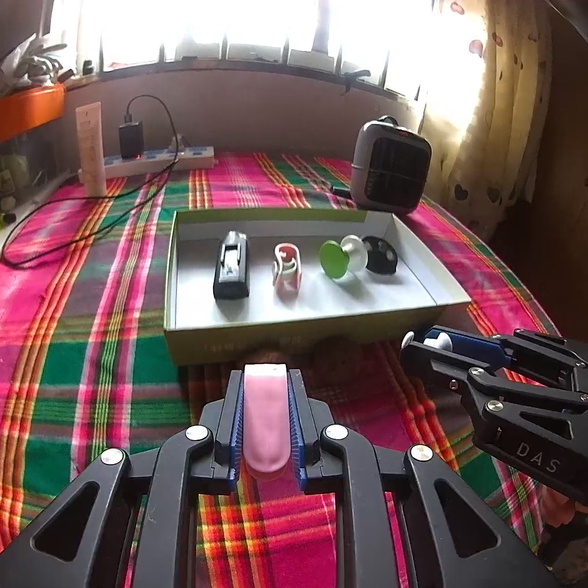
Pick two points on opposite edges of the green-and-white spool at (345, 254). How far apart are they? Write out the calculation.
Real size ≈ 4.3 cm
Edges: (320, 264), (365, 247)
Size in the image = √((365 - 320)² + (264 - 247)²) = 48 px
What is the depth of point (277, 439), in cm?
9.3
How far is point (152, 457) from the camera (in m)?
0.069
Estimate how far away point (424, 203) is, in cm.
45.9
